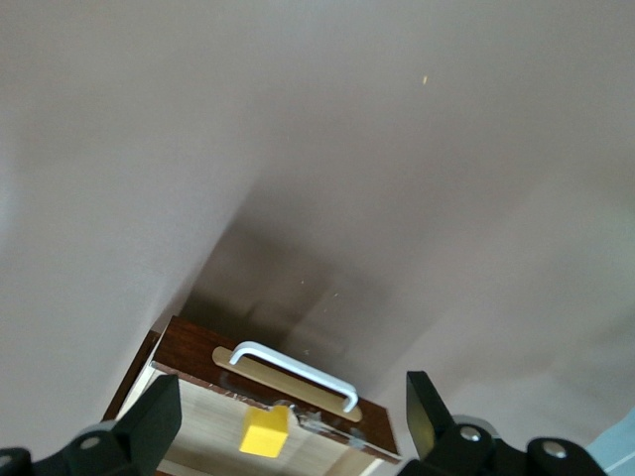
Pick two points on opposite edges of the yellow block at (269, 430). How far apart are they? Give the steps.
Real size ≈ 5.7 cm
Endpoints: (243, 426), (288, 433)
Size in the image = √((288 − 243)² + (433 − 426)²) = 46 px
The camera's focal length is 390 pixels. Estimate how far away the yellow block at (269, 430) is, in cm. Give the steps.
Depth = focal length × real size / size in the image = 390 × 5.7 / 46 = 48.3 cm
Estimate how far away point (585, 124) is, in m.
0.470
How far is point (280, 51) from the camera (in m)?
0.425
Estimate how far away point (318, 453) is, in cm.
56.0
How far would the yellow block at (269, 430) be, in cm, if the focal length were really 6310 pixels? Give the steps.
Depth = focal length × real size / size in the image = 6310 × 5.7 / 46 = 781.9 cm
